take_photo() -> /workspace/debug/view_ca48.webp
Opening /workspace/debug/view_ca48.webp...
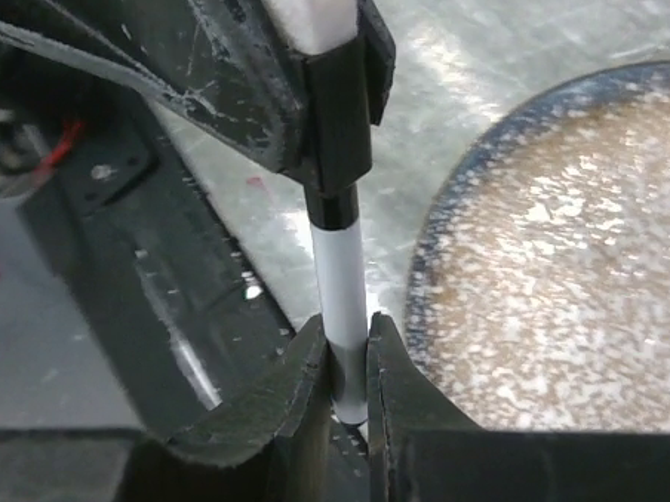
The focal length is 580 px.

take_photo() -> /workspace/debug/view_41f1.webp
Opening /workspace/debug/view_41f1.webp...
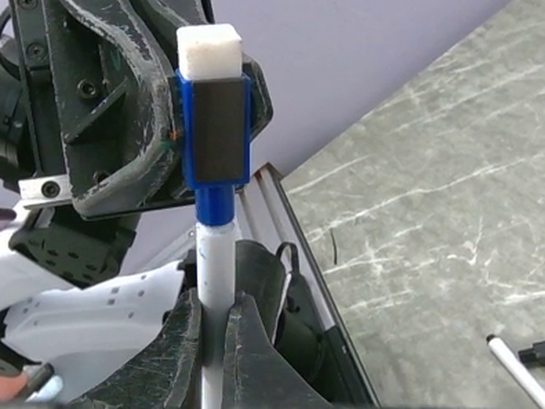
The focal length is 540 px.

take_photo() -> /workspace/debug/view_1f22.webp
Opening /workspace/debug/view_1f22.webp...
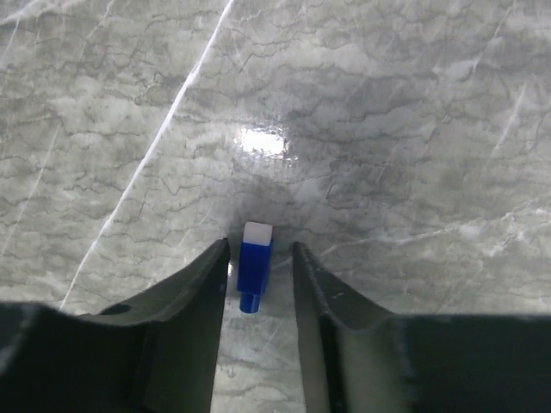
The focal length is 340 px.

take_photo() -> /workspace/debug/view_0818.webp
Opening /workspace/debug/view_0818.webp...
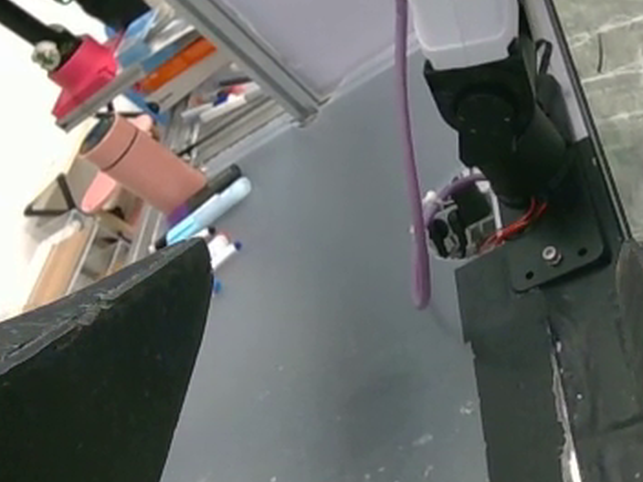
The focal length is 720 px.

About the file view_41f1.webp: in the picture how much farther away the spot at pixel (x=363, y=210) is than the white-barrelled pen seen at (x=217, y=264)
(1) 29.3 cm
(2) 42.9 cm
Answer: 2
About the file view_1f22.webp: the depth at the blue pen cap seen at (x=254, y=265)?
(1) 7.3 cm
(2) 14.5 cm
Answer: 2
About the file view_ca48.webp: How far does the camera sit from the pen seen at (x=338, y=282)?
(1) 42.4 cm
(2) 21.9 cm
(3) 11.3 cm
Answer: 3
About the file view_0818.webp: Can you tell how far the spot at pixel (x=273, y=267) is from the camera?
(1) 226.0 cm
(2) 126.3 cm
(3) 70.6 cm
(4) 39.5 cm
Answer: 3
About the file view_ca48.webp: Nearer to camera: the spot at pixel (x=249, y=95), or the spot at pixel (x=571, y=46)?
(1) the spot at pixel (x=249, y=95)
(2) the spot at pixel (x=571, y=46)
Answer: 1
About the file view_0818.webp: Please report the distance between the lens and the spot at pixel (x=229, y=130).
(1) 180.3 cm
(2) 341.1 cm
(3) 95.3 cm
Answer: 3
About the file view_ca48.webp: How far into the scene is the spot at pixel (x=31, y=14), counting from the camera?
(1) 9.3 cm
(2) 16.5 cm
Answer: 1
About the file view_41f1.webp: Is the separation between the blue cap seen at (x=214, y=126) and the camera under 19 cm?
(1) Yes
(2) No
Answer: 1
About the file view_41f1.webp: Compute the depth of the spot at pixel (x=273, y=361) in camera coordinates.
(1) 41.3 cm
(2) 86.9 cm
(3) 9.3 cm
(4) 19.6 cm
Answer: 3
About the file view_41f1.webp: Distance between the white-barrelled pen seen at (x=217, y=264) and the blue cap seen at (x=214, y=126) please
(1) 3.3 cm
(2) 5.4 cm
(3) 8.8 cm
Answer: 1
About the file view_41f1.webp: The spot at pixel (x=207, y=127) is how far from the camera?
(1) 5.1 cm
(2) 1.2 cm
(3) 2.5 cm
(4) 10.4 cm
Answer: 4
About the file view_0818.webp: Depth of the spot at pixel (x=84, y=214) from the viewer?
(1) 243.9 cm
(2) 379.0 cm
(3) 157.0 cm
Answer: 1
